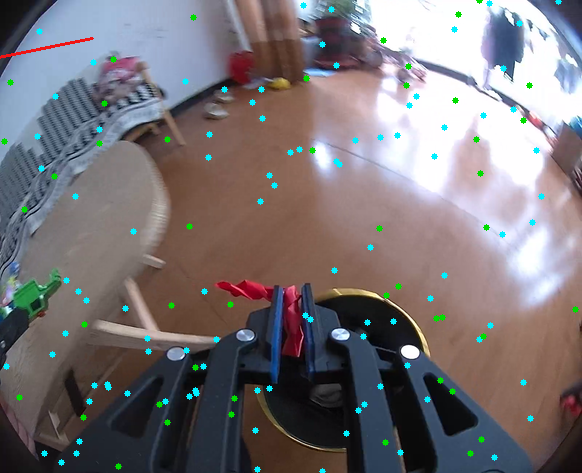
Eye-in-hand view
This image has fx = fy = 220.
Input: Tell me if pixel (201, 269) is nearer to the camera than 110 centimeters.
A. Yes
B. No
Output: A
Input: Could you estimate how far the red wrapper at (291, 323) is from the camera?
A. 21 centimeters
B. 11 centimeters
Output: B
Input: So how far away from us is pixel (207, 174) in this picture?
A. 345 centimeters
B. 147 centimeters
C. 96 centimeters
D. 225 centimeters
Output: C
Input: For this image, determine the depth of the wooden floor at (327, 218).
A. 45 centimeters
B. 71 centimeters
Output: B
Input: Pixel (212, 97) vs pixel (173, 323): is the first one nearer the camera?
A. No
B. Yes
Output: A
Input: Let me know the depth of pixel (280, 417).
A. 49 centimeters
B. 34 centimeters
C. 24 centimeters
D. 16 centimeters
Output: C
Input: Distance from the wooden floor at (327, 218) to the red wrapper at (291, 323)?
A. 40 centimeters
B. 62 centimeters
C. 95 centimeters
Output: B
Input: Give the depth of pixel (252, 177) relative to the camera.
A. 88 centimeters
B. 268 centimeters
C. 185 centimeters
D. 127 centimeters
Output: A
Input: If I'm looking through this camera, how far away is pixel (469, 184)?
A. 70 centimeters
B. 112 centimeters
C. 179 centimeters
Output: A
